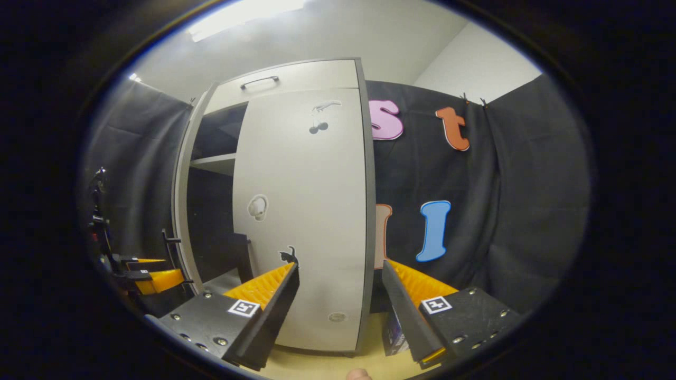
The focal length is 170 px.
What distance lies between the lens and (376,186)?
0.619 metres

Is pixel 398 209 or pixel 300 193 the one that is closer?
pixel 300 193

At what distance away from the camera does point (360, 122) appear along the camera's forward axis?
29.2 cm

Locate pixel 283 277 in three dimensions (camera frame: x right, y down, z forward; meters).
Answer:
(-0.044, 0.079, 0.115)

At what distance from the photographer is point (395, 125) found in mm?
613

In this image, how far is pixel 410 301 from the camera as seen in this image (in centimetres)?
7.4

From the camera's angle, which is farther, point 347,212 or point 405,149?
point 405,149

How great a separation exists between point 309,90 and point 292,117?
9.0 cm

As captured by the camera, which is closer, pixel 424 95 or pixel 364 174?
pixel 364 174

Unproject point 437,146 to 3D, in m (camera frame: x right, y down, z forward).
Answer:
(0.432, -0.231, 0.594)

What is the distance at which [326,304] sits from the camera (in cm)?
27.6

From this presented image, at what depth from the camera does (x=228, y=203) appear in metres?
0.546

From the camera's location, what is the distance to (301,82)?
303 mm

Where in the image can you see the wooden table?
[317, 364]

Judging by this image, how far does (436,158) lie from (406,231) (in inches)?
14.62

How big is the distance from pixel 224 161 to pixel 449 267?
987 mm

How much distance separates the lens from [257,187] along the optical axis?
294 millimetres

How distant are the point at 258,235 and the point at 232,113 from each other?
0.368 meters

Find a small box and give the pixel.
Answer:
(393, 332)

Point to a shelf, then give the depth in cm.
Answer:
(214, 163), 36.4 cm
